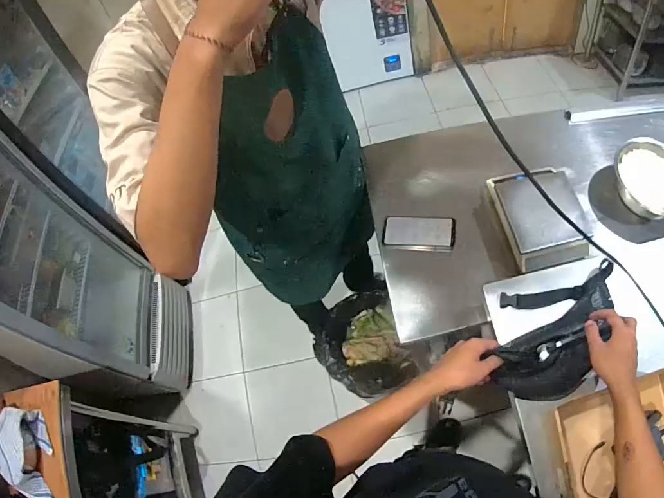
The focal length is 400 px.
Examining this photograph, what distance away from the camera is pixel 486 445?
4.084ft

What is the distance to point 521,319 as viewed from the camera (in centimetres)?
65.4

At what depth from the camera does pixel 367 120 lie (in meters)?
2.207

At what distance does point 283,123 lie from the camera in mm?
635

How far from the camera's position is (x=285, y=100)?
0.616 metres

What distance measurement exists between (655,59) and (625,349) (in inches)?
84.93

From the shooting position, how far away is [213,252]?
6.533ft

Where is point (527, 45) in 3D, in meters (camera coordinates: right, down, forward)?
(1.166, -1.326, 2.044)

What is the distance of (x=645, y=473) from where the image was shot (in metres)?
0.317

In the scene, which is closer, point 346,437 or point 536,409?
point 346,437

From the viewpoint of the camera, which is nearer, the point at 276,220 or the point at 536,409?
the point at 536,409

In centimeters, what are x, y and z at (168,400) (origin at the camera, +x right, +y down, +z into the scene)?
(-78.9, 66.8, 161.1)

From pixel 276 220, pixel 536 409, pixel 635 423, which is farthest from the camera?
pixel 276 220

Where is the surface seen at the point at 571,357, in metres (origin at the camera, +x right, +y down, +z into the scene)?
(0.395, 0.186, 0.557)

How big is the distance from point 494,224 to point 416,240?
0.602 ft

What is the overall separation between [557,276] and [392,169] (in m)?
0.484

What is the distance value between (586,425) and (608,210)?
527 mm

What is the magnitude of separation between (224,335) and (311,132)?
1.391m

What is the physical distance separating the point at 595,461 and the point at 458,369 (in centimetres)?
33.0

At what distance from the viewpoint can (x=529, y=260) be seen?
0.746 m

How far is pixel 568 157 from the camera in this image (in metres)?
0.908

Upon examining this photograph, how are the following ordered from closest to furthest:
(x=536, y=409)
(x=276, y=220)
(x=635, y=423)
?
(x=635, y=423), (x=536, y=409), (x=276, y=220)
